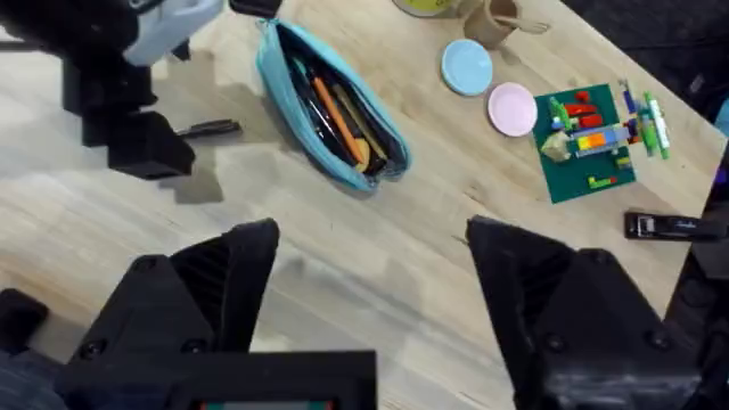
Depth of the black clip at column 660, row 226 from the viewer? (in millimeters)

About 614 millimeters

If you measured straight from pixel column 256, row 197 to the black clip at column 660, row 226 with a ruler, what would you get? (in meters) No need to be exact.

About 0.58 meters

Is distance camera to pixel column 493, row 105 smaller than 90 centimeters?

Yes

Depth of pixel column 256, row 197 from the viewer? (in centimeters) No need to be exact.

About 50 centimeters

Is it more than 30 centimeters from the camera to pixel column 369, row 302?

Yes

